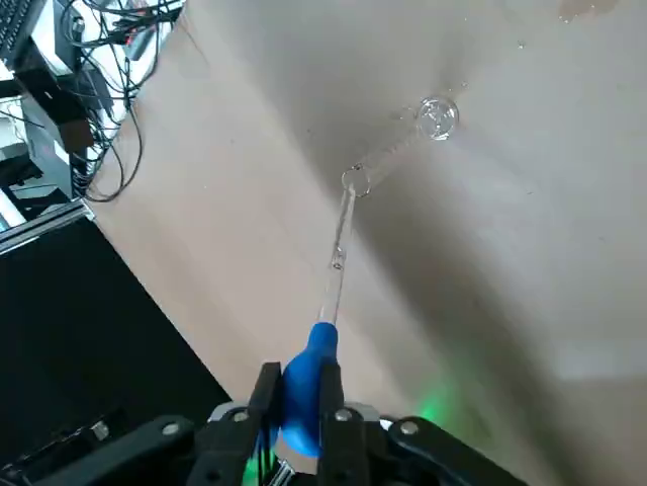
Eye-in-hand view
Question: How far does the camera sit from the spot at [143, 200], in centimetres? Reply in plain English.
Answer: The distance from the camera to the spot at [143, 200] is 104.4 cm.

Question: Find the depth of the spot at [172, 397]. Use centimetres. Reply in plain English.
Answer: Along the camera's viewing axis, the spot at [172, 397] is 128.5 cm out.

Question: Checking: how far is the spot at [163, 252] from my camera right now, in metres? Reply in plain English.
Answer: The spot at [163, 252] is at a depth of 1.121 m.

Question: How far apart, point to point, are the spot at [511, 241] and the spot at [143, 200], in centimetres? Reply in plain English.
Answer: The direct distance between the spot at [511, 241] and the spot at [143, 200] works out to 90.2 cm.

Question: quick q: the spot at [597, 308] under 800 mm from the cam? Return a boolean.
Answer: true

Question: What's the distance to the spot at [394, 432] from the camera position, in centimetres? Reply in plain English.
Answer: In this image, the depth of the spot at [394, 432] is roughly 10.2 cm.

